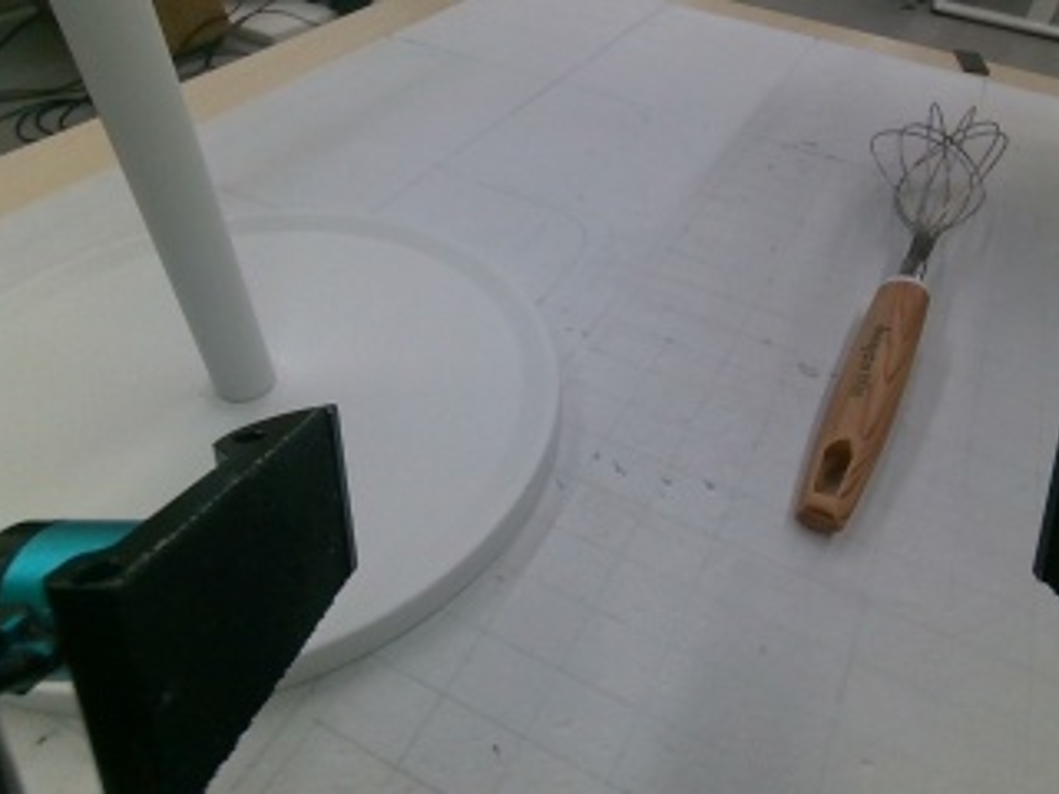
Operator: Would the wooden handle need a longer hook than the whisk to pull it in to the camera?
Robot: no
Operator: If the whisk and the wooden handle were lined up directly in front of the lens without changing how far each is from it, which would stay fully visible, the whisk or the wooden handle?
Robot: the wooden handle
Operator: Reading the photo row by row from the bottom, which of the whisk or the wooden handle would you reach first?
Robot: the wooden handle
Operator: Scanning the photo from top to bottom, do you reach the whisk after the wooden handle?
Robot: no
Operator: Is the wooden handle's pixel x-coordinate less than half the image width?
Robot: no
